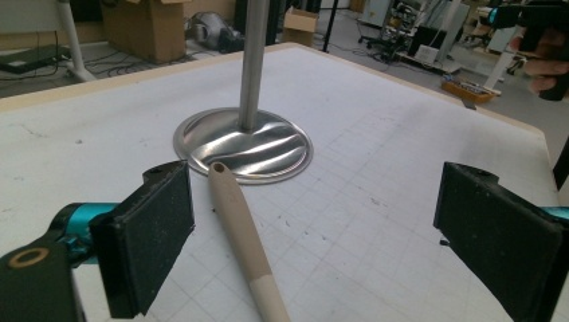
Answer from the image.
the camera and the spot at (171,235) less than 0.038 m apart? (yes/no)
No
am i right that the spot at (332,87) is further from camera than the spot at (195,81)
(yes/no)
Yes
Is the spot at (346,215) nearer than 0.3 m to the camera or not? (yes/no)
Yes
